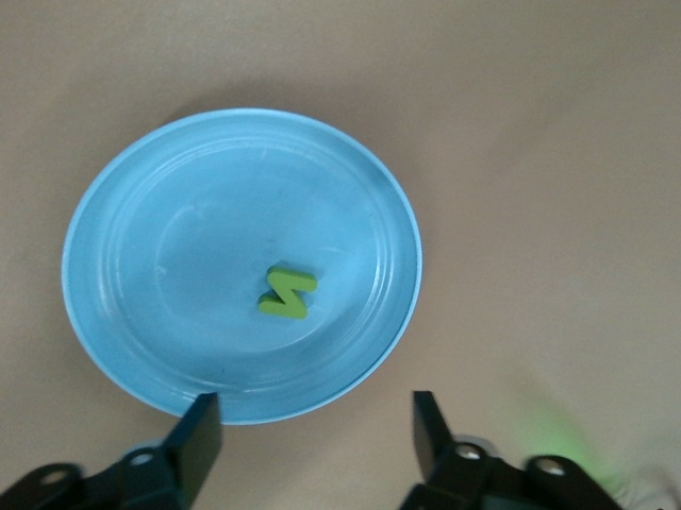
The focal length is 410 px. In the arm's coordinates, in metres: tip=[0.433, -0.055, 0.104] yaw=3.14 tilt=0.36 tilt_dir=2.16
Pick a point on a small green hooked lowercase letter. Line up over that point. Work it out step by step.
Small green hooked lowercase letter: pixel (287, 303)
Where the gripper would land: (289, 291)
Gap right in the picture ≈ -0.002 m
Gap up in the picture ≈ -0.007 m
Picture right, in the arm's axes = (cos(yaw), sin(yaw)) = (cos(3.14), sin(3.14)) = (-1.000, 0.002)
Picture up, in the arm's axes = (-sin(yaw), cos(yaw)) = (-0.002, -1.000)
Move = gap right × picture right + gap up × picture up = -0.002 × (-1.000, 0.002) + (-0.007) × (-0.002, -1.000) = (0.002, 0.007) m
Goal = tip + move = (0.433, -0.055) + (0.002, 0.007) = (0.435, -0.048) m
Length of the move = √(0.002² + 0.007²) = 0.007 m
Lined up before moving (within 0.02 m)? 0.007 < 0.02, so yes
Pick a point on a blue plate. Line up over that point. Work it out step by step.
Blue plate: pixel (228, 196)
Where the gripper would land: (289, 291)
Gap right in the picture ≈ -0.030 m
Gap up in the picture ≈ 0.061 m
Picture right, in the arm's axes = (cos(yaw), sin(yaw)) = (cos(3.14), sin(3.14)) = (-1.000, 0.002)
Picture up, in the arm's axes = (-sin(yaw), cos(yaw)) = (-0.002, -1.000)
Move = gap right × picture right + gap up × picture up = -0.030 × (-1.000, 0.002) + 0.061 × (-0.002, -1.000) = (0.030, -0.061) m
Goal = tip + move = (0.433, -0.055) + (0.030, -0.061) = (0.463, -0.116) m
Length of the move = √(0.030² + (-0.061)²) = 0.068 m
Lined up before moving (within 0.02 m)? 0.068 ≥ 0.02, so no
